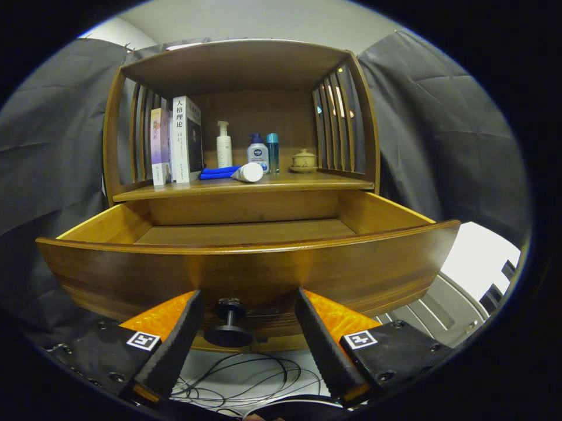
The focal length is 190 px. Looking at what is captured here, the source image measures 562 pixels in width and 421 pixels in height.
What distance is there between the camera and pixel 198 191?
303 millimetres

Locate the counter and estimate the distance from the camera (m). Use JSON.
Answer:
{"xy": [306, 183], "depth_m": 0.331}

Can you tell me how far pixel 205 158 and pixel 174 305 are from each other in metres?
0.59

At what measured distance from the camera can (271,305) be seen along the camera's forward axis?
0.476 ft

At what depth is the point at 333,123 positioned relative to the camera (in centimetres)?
48.9

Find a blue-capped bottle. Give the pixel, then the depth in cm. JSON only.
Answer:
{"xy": [257, 153], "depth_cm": 51.7}

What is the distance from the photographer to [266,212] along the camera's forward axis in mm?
444

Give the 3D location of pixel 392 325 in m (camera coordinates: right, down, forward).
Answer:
(0.063, 0.068, 0.070)

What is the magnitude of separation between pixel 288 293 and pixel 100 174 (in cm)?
95.3

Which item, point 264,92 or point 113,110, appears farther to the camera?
point 264,92

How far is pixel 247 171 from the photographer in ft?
1.07

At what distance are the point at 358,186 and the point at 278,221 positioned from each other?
0.21 meters

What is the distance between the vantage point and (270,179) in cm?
41.0

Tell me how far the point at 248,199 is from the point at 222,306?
319 mm

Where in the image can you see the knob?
(228, 324)

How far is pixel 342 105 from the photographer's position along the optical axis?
43.5 cm

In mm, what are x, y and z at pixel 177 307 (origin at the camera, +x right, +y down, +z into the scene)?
(-67, 76, 99)

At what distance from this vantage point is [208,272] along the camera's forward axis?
0.13m

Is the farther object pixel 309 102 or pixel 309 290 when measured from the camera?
pixel 309 102

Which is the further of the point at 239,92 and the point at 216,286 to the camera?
the point at 239,92

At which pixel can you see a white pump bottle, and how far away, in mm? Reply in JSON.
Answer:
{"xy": [223, 144], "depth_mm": 505}
